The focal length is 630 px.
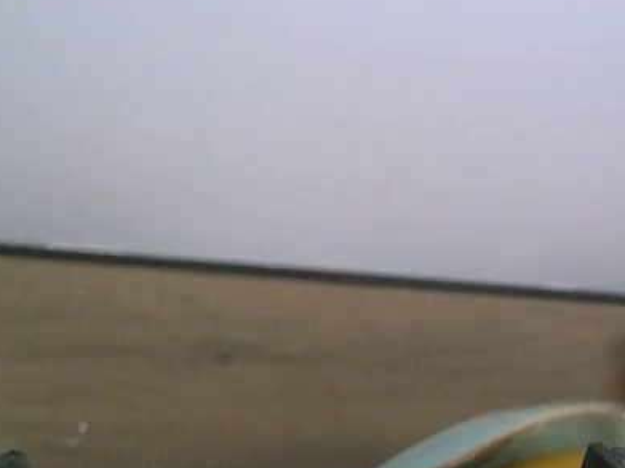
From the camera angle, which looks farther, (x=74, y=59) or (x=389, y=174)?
(x=389, y=174)

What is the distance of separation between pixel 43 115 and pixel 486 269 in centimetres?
47.3

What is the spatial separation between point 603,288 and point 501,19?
1.379ft

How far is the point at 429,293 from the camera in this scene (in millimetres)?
630

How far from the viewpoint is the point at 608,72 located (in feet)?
1.825

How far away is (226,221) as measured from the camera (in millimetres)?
561

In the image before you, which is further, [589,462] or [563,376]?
[563,376]

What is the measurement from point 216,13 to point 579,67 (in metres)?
0.314

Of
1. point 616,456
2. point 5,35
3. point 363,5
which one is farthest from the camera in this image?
point 363,5

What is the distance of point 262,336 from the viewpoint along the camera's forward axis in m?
0.513

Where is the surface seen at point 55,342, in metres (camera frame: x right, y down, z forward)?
(-0.185, 0.078, 0.444)

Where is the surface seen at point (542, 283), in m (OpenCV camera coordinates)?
(0.271, 0.059, 0.738)

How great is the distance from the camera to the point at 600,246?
0.718 m

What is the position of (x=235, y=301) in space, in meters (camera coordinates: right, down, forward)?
(-0.066, 0.058, 0.534)

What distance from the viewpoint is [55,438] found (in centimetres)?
38.8

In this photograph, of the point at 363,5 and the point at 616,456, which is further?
the point at 363,5

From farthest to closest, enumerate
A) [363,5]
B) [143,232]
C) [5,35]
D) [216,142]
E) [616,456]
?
1. [143,232]
2. [216,142]
3. [363,5]
4. [5,35]
5. [616,456]

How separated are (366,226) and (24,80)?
32.2 cm

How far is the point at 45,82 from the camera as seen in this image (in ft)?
1.445

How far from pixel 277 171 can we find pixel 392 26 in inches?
5.92

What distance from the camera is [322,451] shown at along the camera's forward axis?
1.464 ft

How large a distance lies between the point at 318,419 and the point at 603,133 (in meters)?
0.385

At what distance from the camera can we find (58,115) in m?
0.458
